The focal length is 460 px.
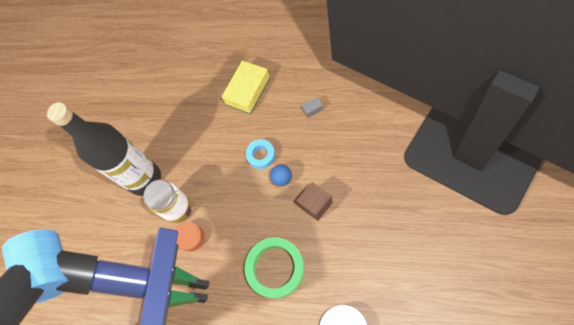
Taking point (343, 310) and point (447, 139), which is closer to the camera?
point (343, 310)

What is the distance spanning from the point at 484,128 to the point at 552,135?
3.66 inches

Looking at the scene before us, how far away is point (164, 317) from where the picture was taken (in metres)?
0.632

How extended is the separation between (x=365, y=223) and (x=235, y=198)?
10.11 inches

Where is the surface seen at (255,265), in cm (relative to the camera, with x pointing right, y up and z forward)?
(-5.8, -19.1, 85.8)

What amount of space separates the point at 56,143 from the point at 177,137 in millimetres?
278

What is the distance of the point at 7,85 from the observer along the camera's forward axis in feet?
3.612

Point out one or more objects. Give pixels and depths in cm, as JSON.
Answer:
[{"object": "block", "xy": [315, 201], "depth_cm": 84.4}, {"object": "ball", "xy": [281, 175], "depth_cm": 87.6}, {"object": "bottle", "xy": [107, 150], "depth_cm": 77.0}]

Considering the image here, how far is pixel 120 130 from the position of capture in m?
1.011

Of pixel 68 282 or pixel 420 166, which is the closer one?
pixel 68 282

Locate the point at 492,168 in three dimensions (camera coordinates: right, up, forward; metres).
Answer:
(0.378, -0.012, 0.855)

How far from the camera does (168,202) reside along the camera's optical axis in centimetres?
82.2

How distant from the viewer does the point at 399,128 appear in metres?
0.921

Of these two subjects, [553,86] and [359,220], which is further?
[359,220]

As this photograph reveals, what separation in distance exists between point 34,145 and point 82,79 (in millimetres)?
184

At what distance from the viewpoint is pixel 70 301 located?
0.889 meters

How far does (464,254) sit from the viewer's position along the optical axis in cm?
81.8

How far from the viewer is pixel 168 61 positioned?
1060 mm
